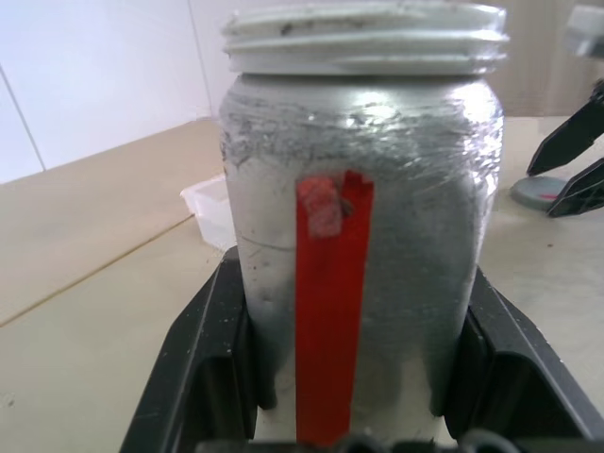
Input: Work out how far the point at (41, 308) is from the point at (48, 161). Report lengths in centimetres.
Output: 46.2
Input: How far does the camera sit from the point at (471, 323)? Report lengths in centimetres.
Output: 6.4
Input: For the point at (570, 125) and the point at (335, 33), which is farther from the camera?
Output: point at (570, 125)
Input: whats closer to the camera the point at (41, 308) or the point at (243, 395)
Output: point at (243, 395)
